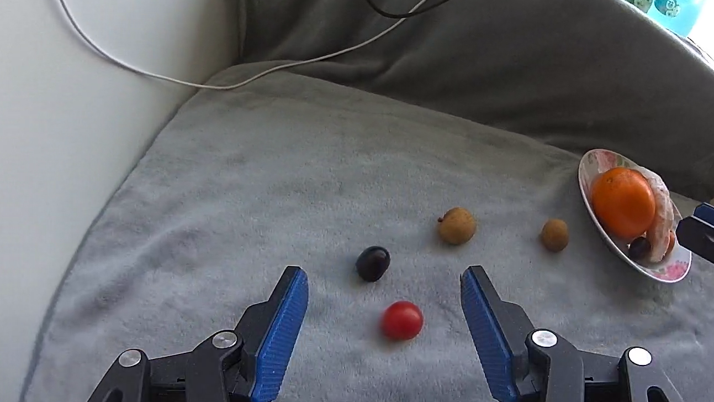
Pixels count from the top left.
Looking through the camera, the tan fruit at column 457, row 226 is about 24.2 cm away.
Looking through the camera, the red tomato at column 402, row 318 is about 18.8 cm away.
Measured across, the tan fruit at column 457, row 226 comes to 2.8 cm.
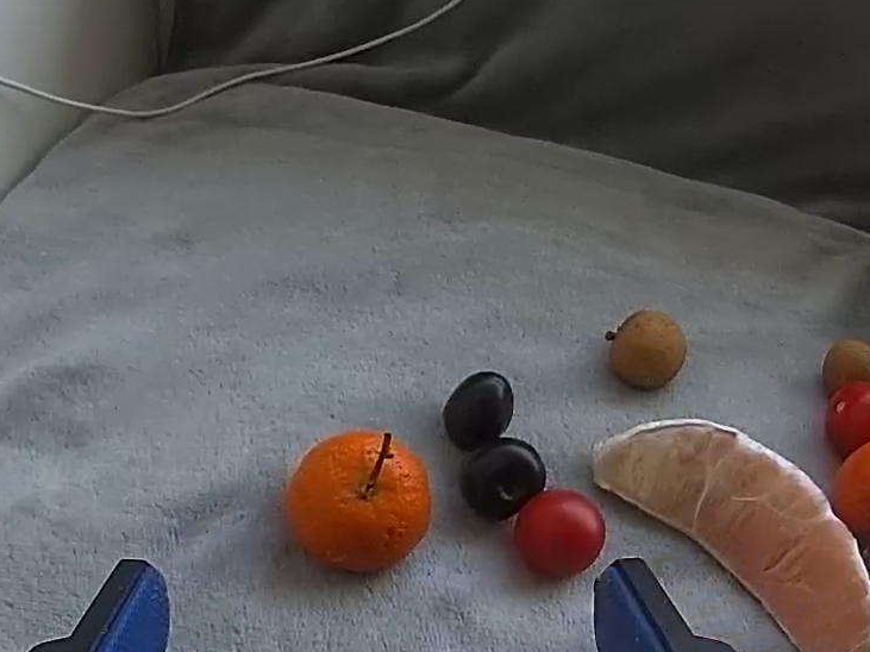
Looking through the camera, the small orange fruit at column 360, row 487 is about 17.6 cm away.
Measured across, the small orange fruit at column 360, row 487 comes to 3.7 cm.
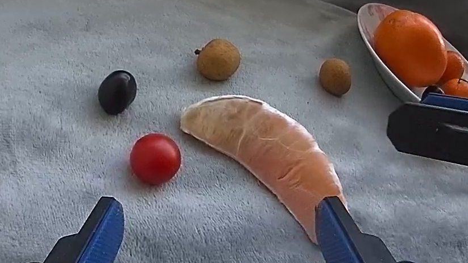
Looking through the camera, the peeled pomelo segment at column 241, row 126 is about 19.0 cm away.
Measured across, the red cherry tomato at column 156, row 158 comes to 2.4 cm.
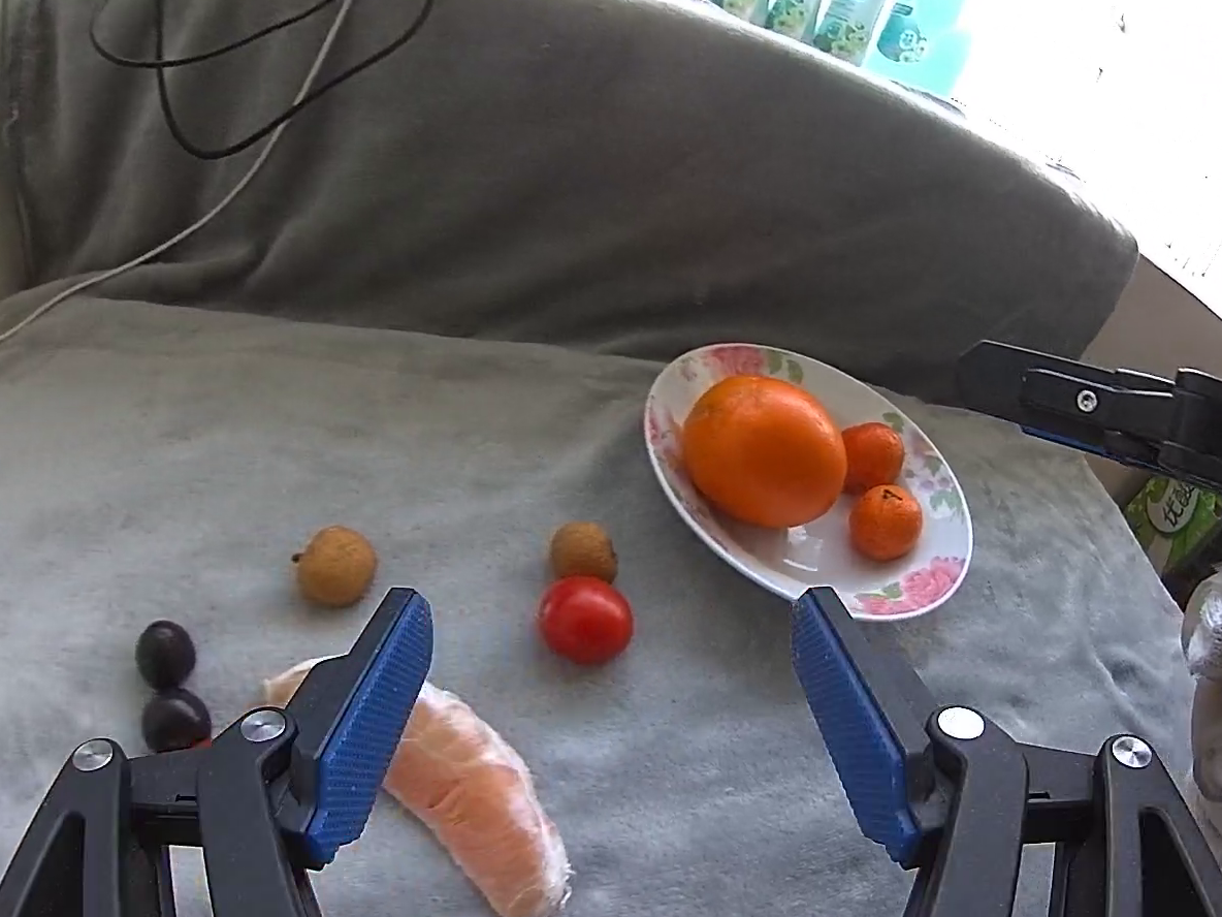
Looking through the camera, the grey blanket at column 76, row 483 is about 19.3 cm away.
